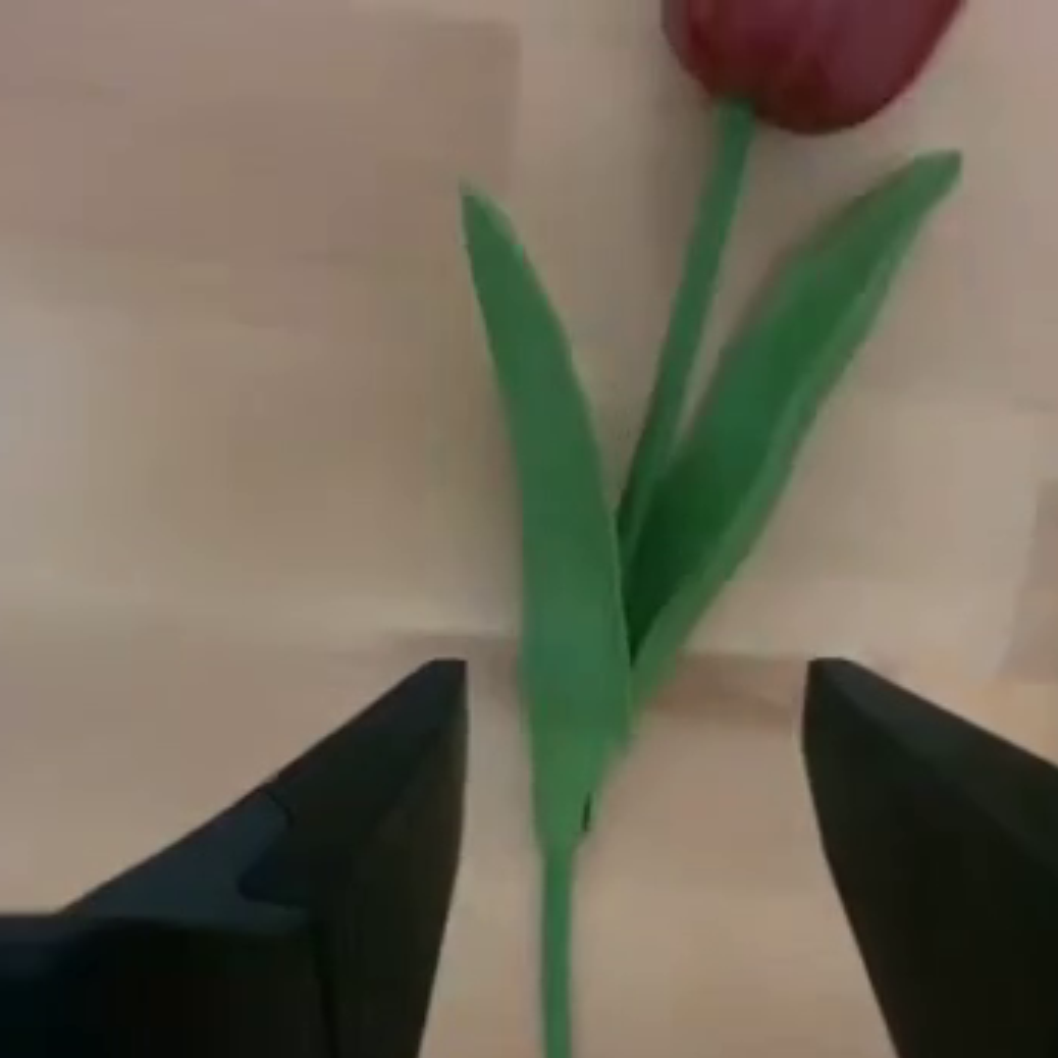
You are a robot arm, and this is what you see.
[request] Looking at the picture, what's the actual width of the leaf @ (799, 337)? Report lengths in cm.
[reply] The leaf @ (799, 337): about 1.6 cm.
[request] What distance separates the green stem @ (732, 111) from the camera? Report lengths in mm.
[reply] Its depth is about 140 mm.
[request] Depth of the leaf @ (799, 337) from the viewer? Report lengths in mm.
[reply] I'd say 147 mm.
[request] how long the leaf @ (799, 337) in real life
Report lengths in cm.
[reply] It comes to about 7.9 cm.
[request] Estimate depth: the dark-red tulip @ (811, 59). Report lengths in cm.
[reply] About 13.2 cm from the camera.
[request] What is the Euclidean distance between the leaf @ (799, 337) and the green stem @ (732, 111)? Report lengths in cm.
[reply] Somewhere around 3.3 cm.
